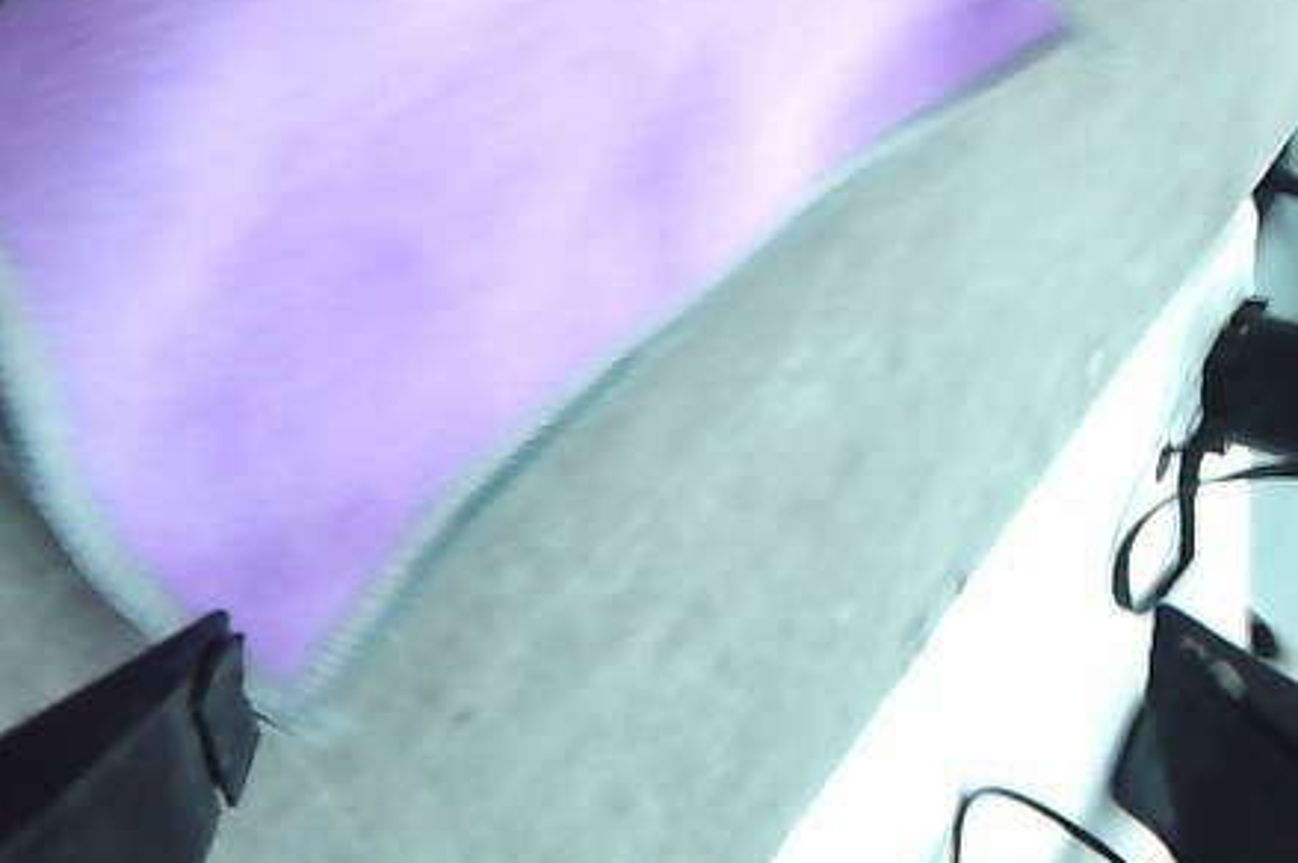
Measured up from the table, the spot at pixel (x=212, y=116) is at 2.6 centimeters.
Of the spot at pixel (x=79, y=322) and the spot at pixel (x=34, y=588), the spot at pixel (x=79, y=322) is higher.
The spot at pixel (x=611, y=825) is 0.0 centimeters above the table.
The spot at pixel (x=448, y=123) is 2.0 centimeters above the table.
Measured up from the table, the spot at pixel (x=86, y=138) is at 2.8 centimeters.
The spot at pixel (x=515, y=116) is 1.8 centimeters above the table.
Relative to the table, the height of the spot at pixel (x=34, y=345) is 2.3 centimeters.
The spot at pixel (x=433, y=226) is 1.8 centimeters above the table.
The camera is 16.6 centimeters above the table.
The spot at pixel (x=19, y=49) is 2.4 centimeters above the table.
